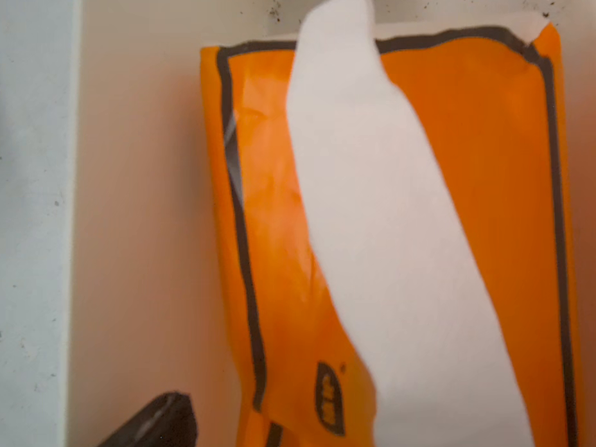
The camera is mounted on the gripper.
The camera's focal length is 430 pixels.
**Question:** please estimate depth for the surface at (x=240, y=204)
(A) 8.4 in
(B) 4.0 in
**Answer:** B

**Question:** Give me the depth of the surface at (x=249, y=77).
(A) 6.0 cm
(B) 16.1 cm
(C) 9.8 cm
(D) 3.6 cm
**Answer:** C

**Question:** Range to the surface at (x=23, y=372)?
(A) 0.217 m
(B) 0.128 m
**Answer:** A

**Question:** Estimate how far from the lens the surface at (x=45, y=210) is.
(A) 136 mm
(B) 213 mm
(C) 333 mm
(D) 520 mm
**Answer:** B

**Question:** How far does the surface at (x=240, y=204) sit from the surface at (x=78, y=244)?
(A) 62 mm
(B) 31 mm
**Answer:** B

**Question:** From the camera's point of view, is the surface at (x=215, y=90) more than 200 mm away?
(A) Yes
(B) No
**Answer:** B

